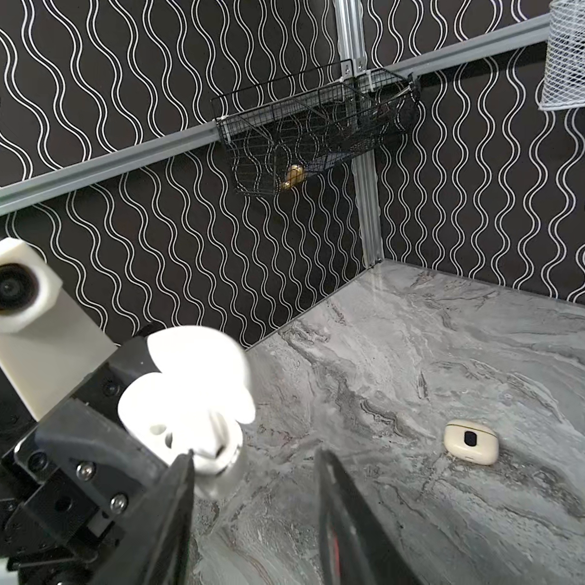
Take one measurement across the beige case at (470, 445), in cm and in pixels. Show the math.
Real size ≈ 4.3 cm
Opposite edges: (466, 460), (477, 423)
Size in the image = √((477 − 466)² + (460 − 423)²) = 39 px
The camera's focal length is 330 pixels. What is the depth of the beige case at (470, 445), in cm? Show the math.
Distance from the camera = focal length × real size ÷ size in the image = 330 × 4.3 ÷ 39 = 36.4 cm
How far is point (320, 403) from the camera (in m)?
0.51
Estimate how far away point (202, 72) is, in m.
0.55
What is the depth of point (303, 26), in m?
0.64
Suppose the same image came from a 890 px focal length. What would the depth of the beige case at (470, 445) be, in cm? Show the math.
Distance from the camera = focal length × real size ÷ size in the image = 890 × 4.3 ÷ 39 = 98.1 cm
